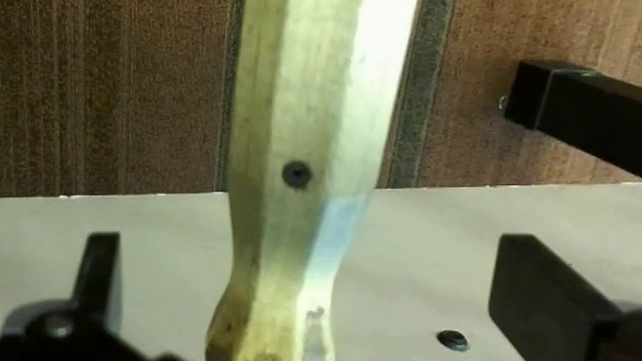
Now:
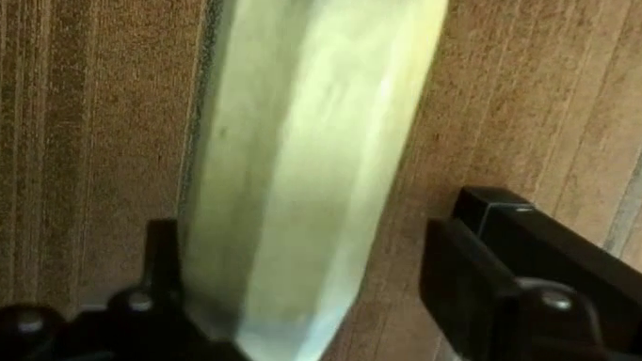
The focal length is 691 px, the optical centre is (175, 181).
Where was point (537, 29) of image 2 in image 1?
out of view
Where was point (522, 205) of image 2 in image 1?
[588, 71]
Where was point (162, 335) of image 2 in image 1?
on the gripper
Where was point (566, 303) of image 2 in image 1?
on the gripper
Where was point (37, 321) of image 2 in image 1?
on the gripper
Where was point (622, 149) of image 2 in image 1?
out of view
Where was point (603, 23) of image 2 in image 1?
out of view
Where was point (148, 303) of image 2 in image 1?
on the gripper
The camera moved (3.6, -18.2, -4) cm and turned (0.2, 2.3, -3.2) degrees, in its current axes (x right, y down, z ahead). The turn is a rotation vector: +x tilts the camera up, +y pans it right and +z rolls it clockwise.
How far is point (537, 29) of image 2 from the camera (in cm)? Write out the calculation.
In image 1: out of view, so can't triangulate
Depth by eye ≈ 116.0 cm
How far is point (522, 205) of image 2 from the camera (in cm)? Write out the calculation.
In image 1: (588, 71)
Lens distortion: small
Corrected for the turn = (588, 71) rotated by (-0.2, -2.3, 3.2) degrees = (556, 98)
Shift in y = 98 - 205 = -107 px
Pixels from centre = 98 - 181 = -83 px
Depth = (focal length * move down - pixels from centre * move ahead) / shift = (691 * (-18.2) - (-83) * (-4)) / (-107) = (-12576.2 - 332) / (-107) = -12908.2 / (-107) = 120.6 cm
